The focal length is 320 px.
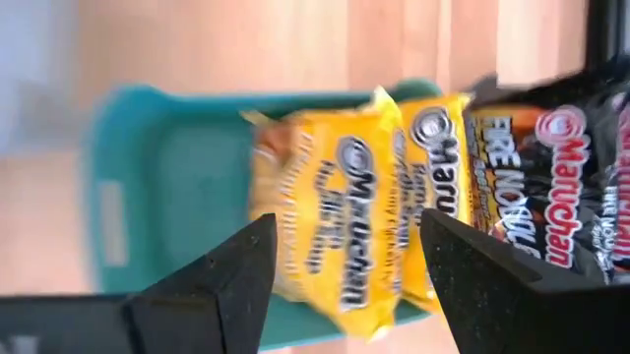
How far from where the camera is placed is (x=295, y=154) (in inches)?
6.92

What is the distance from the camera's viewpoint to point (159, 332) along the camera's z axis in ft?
0.138

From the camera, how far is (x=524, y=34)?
11.25 inches

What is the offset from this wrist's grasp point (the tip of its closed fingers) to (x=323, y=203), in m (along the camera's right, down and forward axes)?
(-0.006, -0.004, 0.064)

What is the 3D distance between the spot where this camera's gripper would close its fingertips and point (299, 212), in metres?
0.068

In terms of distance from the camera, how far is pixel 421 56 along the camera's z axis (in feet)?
0.871

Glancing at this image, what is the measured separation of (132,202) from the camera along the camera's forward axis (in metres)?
0.212

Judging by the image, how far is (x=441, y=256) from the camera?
87 mm

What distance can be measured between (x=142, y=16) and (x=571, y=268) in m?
0.325

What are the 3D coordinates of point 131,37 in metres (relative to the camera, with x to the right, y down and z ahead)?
(-0.127, -0.097, 0.219)

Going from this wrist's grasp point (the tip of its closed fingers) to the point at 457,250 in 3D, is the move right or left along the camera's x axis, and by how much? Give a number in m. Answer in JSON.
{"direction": "right", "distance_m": 0.025}

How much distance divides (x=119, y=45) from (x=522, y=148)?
0.910 ft

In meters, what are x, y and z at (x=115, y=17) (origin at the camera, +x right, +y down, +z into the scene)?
(-0.136, -0.110, 0.217)

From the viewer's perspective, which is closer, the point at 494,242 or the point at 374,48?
the point at 494,242

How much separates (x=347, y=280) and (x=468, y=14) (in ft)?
0.816

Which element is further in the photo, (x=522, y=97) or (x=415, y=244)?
(x=522, y=97)

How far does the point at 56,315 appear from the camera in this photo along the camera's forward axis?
0.117 ft

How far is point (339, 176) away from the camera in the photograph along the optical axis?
0.171 m

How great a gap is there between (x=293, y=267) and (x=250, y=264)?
0.104 meters

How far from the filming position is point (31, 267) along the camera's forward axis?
21.1 cm

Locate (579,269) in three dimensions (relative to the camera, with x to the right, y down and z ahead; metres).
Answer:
(0.158, 0.056, 0.189)

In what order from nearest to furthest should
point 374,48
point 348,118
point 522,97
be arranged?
point 348,118 → point 522,97 → point 374,48

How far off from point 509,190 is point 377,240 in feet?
0.348

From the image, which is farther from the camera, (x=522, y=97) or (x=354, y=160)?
(x=522, y=97)

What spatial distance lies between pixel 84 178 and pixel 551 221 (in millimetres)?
305

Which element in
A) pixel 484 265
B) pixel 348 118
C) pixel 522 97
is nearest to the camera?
pixel 484 265

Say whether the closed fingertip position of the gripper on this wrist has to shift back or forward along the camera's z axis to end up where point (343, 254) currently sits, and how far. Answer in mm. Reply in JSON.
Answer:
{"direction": "forward", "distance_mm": 64}
